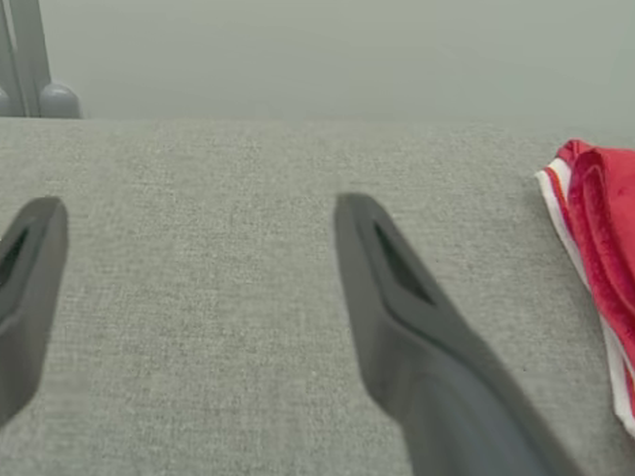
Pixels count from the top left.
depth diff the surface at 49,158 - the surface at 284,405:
4.0 inches
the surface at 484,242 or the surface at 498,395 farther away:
the surface at 484,242
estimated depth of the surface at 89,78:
25.8 inches
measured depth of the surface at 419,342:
3.4 inches
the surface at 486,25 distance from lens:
25.7 inches
